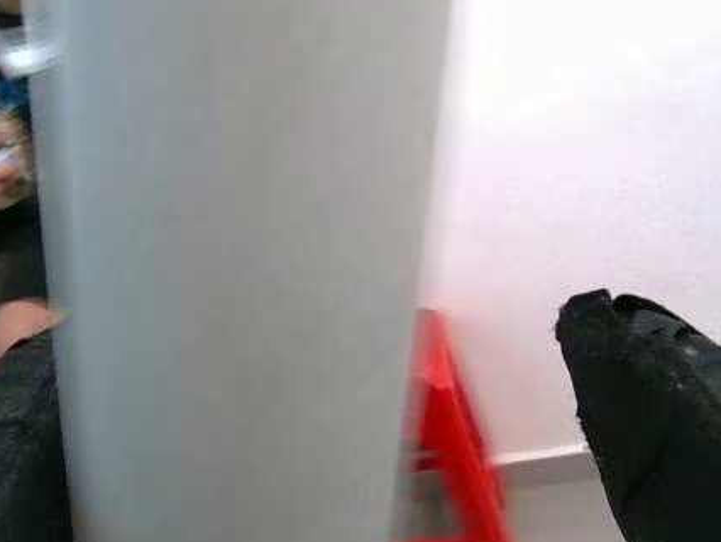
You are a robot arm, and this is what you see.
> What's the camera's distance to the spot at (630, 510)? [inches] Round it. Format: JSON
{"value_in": 3}
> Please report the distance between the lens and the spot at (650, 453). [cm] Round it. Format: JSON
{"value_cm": 8}
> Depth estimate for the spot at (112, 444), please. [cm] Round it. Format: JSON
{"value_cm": 6}
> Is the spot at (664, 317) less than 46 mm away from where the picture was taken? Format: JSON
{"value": false}
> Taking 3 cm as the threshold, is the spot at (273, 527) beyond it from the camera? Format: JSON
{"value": true}
